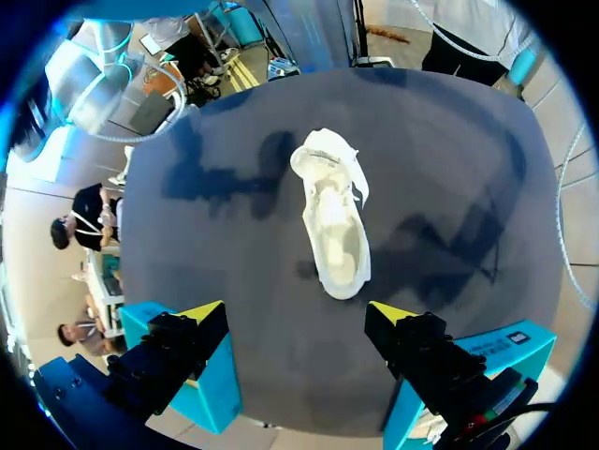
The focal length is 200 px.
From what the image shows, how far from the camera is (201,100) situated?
1.55 meters

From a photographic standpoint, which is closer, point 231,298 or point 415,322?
point 415,322

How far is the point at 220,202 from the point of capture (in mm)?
440

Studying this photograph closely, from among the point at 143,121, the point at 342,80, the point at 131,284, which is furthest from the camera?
the point at 143,121

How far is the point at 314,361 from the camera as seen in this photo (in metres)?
0.35

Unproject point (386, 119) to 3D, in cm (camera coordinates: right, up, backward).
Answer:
(18.5, 22.9, -33.7)

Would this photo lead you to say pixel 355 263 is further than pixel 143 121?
No

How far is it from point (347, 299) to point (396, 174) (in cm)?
24.9

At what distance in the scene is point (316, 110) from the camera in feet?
1.26

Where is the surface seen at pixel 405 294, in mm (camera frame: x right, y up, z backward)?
(197, -118, -308)

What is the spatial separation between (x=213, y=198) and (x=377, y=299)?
42.2 centimetres

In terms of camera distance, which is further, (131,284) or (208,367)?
(131,284)

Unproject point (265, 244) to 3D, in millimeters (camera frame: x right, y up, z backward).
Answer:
(-65, -30, -397)

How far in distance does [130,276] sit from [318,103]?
0.89 m

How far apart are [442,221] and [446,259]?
7.0 cm

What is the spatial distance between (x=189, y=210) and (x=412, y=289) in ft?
1.80

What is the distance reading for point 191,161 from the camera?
48.7 centimetres

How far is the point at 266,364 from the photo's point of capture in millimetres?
380

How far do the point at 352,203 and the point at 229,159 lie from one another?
0.33 meters

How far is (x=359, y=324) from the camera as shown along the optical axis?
32.9 centimetres

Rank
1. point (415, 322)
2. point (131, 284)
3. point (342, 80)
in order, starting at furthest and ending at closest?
point (131, 284), point (342, 80), point (415, 322)

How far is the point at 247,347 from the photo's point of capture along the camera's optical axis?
0.40 metres

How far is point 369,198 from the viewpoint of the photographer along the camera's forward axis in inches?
13.45
